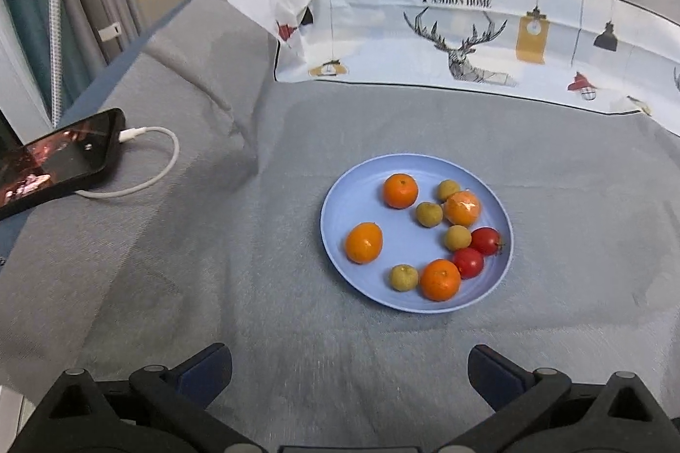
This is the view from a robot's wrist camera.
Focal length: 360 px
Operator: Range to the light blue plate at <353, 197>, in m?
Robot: 0.373
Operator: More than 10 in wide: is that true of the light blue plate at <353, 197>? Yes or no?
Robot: no
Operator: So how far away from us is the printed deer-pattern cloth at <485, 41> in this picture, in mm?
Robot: 538
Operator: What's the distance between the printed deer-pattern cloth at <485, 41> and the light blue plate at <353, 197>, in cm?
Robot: 43.8
